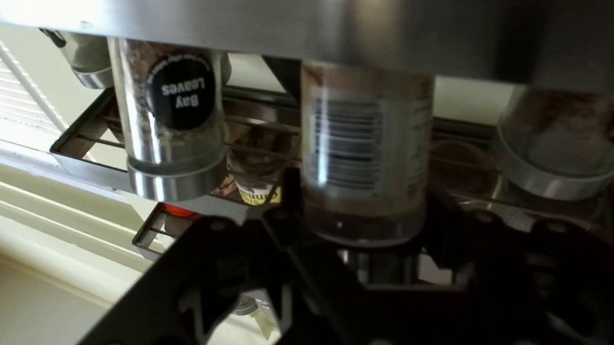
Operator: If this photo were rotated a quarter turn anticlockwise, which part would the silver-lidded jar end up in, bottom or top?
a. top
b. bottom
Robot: a
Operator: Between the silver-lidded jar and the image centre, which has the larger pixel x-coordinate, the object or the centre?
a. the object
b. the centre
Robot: a
